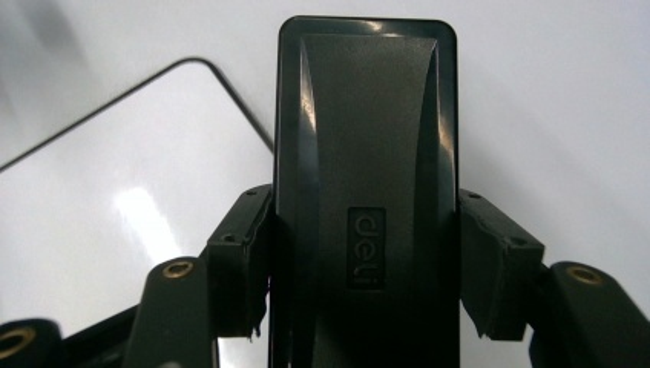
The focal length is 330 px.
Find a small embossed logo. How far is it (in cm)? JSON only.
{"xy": [367, 218], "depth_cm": 7.5}
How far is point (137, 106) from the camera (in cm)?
20.2
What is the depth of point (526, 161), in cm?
17.5
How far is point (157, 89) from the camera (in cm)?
20.5
